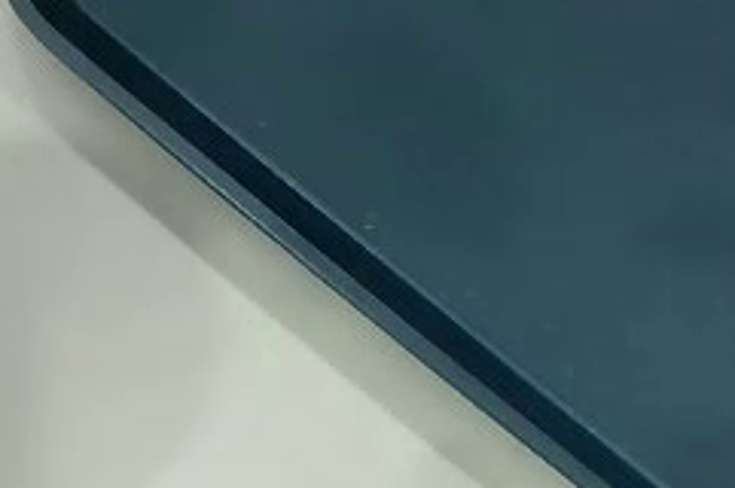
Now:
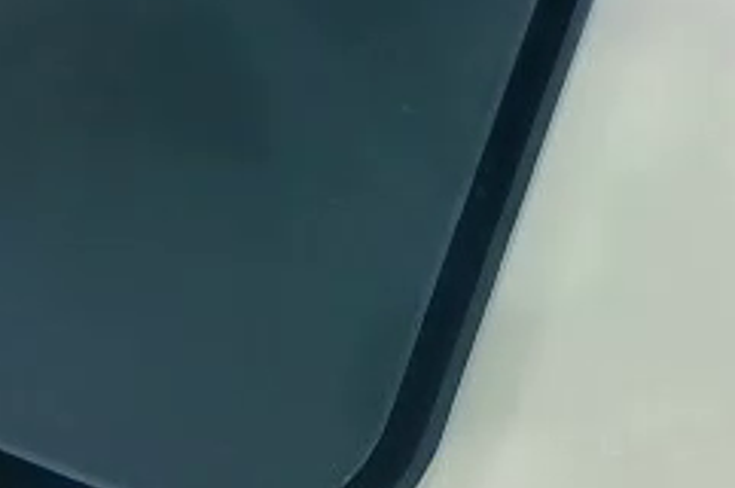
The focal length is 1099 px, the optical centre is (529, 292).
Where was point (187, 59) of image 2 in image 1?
out of view
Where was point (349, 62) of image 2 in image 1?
out of view
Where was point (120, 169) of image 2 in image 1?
out of view
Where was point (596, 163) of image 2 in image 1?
out of view
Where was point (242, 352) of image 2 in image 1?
out of view
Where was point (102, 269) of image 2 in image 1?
out of view
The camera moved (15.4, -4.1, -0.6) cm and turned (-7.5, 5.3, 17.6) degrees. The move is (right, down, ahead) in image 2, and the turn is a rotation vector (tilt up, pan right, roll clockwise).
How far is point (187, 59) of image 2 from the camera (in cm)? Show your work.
In image 1: out of view, so can't triangulate
Estimated depth ≈ 30.1 cm
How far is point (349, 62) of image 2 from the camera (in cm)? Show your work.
In image 1: out of view, so can't triangulate
Estimated depth ≈ 31.3 cm
